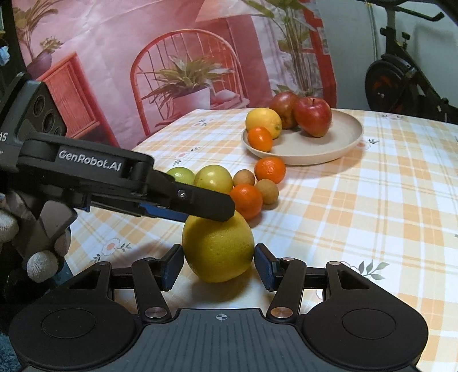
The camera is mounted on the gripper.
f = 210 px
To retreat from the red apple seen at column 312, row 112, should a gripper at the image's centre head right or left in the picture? left
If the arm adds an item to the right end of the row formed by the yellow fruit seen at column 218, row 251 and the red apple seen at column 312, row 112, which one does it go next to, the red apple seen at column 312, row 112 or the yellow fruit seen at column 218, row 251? the red apple
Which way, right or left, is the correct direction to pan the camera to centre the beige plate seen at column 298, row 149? right
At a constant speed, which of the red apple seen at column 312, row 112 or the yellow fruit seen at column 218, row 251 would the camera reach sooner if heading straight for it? the yellow fruit
